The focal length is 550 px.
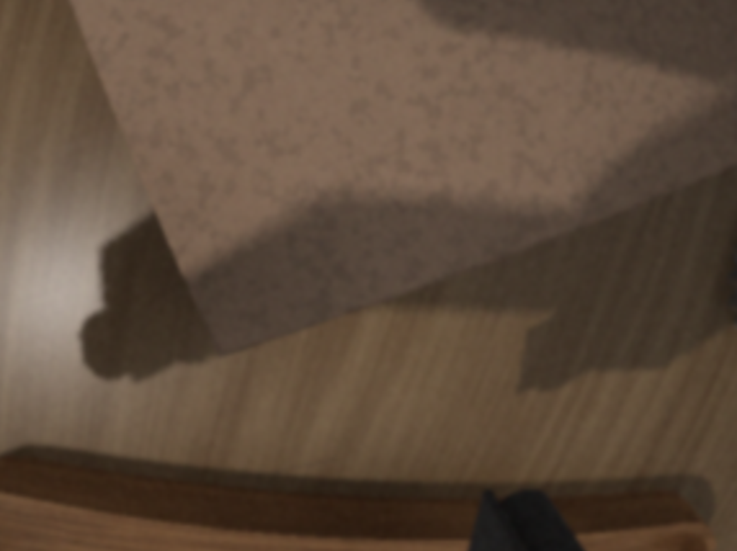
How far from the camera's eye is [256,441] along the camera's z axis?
5.52 inches

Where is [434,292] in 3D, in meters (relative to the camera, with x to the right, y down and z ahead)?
(0.016, 0.004, 0.135)

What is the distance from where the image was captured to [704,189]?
13.8cm

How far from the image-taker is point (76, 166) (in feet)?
0.38

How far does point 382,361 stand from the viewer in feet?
0.45

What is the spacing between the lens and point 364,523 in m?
0.14

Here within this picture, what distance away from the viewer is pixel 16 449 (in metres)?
0.13

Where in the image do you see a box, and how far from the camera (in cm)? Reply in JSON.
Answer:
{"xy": [444, 19], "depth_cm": 7.0}

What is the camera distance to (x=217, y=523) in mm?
127

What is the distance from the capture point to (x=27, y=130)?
0.11m

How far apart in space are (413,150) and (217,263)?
3.2 cm

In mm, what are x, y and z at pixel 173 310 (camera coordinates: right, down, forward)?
(-47, 8, 128)
